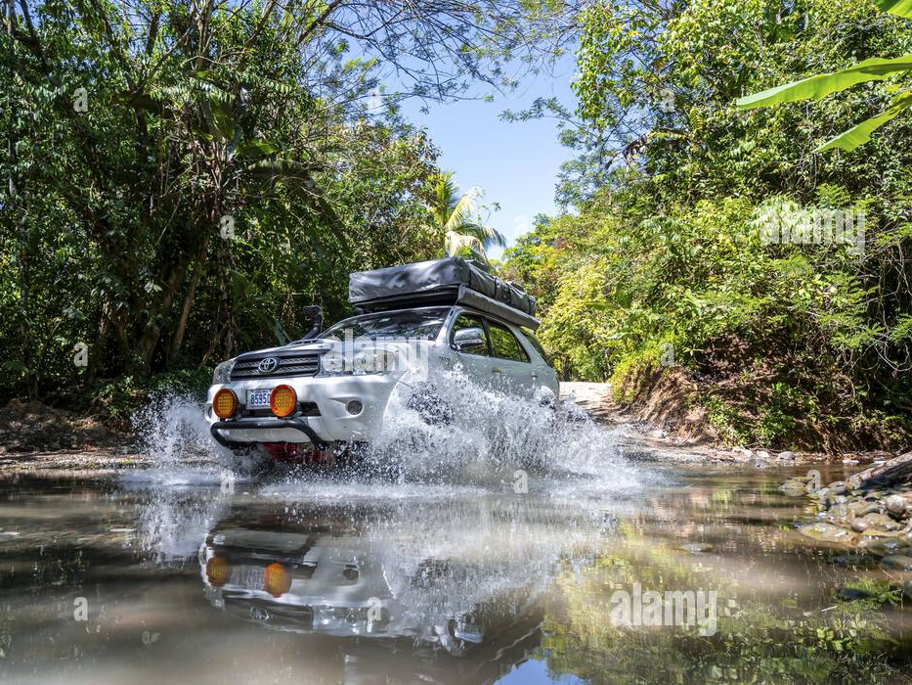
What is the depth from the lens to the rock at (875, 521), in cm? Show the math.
Edge pixels: (850, 524), (899, 523)
True size across the line of sight ≈ 30.4 cm
Size in pixels = √((899 - 850)² + (524 - 523)²) = 49 px
Focal length ≈ 640 px
Depth = focal length · true size / size in pixels = 640 · 30.4 / 49 = 397.1 cm
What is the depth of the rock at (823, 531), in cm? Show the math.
Edge pixels: (798, 530), (847, 532)
True size across the line of sight ≈ 29.9 cm
Size in pixels = √((847 - 798)² + (532 - 530)²) = 49 px
Depth = focal length · true size / size in pixels = 640 · 29.9 / 49 = 390.5 cm
